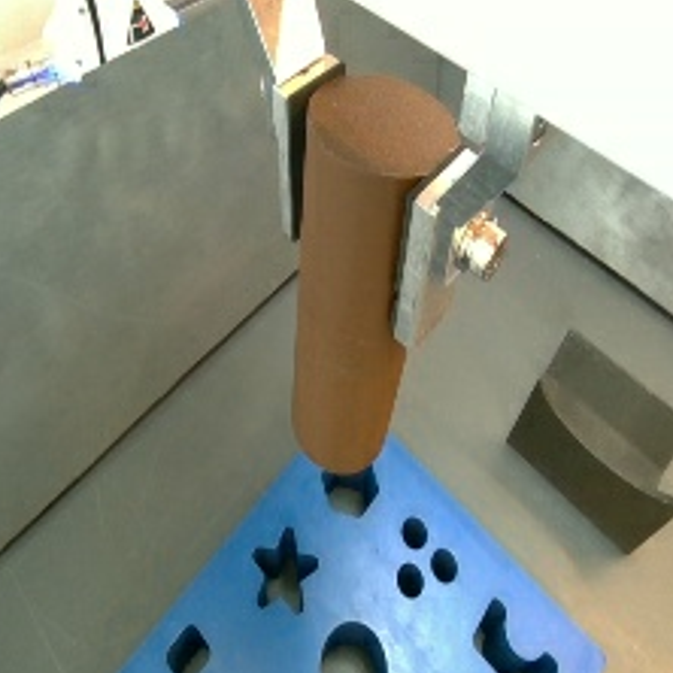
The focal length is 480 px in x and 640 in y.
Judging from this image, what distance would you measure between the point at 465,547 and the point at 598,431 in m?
0.195

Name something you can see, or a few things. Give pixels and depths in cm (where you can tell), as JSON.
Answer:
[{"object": "dark grey-brown arch-shaped block", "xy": [595, 438]}, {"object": "blue board", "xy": [219, 641], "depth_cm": 29.8}]

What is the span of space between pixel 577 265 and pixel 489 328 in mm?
146

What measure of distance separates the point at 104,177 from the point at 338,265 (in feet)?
1.109

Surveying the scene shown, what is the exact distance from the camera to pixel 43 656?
13.03 inches

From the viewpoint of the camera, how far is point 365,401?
0.538 ft

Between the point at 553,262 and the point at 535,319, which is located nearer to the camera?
the point at 535,319

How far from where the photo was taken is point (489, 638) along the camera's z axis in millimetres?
338

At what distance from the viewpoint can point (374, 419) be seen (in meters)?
0.173

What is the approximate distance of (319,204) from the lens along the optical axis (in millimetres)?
129

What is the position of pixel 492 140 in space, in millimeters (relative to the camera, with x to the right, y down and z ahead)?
(33, -31, 102)

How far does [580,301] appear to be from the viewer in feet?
1.751

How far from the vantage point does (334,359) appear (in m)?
0.153

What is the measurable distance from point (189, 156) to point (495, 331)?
1.097ft

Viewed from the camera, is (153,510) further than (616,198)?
No

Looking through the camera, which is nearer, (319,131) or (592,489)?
(319,131)

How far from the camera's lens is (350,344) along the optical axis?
148mm

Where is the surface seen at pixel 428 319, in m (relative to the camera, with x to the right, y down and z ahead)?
(0.027, -0.004, 0.138)
